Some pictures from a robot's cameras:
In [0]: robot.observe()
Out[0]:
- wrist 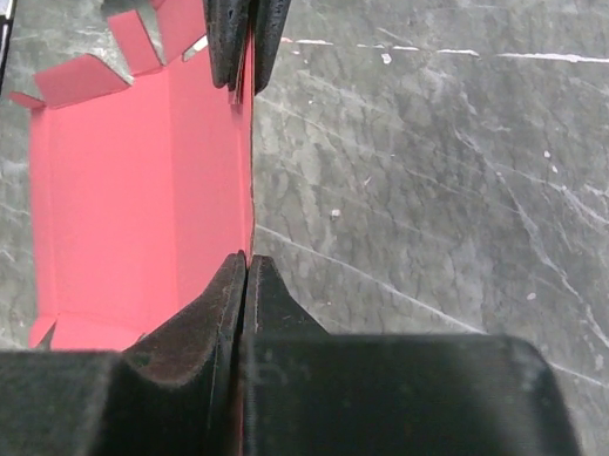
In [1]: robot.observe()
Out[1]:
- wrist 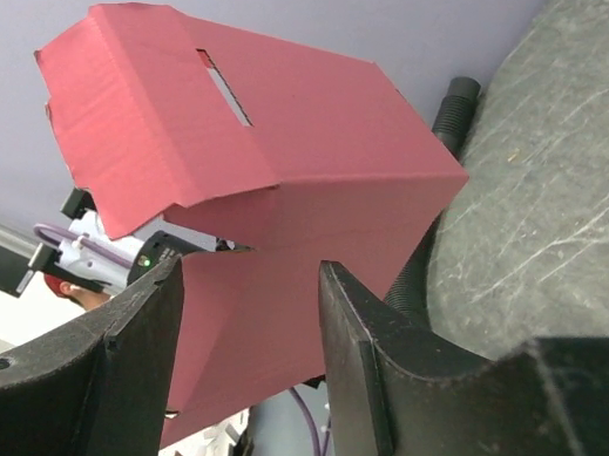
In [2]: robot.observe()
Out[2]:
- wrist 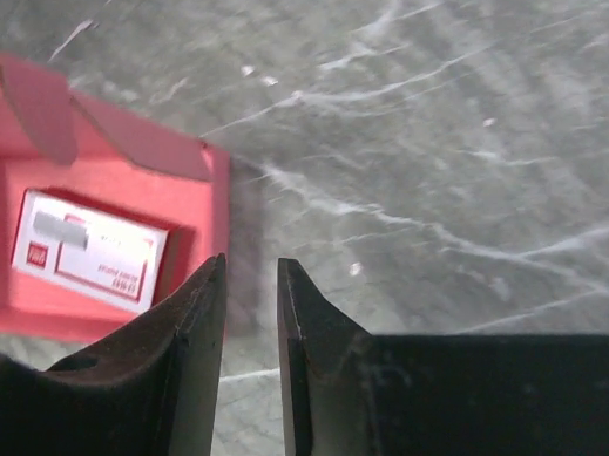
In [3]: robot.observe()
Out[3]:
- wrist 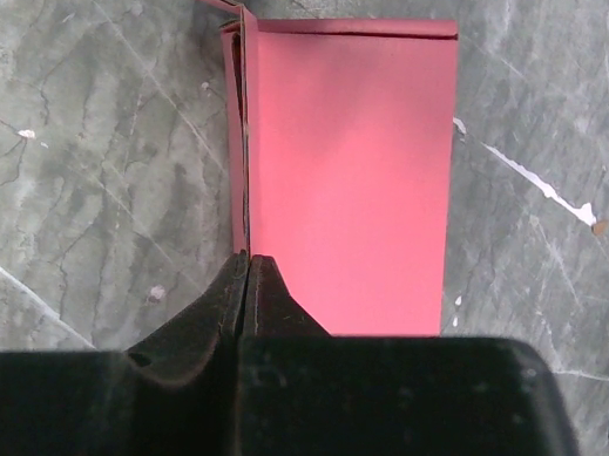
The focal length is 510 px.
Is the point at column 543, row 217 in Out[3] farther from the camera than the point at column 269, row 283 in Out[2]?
yes

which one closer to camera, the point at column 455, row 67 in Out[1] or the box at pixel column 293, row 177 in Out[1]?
box at pixel column 293, row 177 in Out[1]

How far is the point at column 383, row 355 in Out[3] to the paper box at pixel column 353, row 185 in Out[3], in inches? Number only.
5.5

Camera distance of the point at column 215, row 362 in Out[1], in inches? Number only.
7.2

